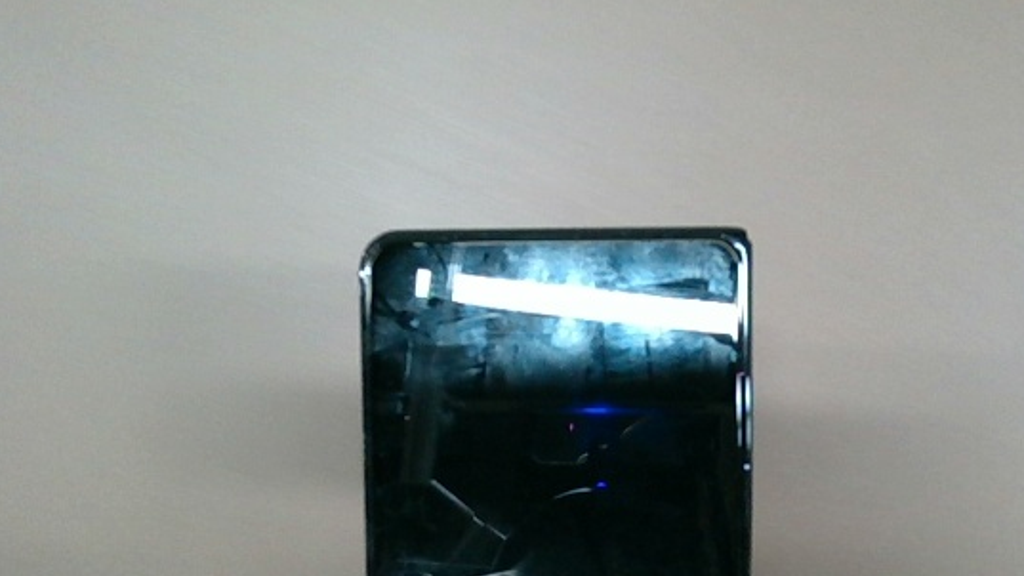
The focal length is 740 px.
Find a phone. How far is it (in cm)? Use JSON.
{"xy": [557, 374], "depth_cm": 12.9}
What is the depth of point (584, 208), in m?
0.222
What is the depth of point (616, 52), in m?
0.216
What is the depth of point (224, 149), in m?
0.210
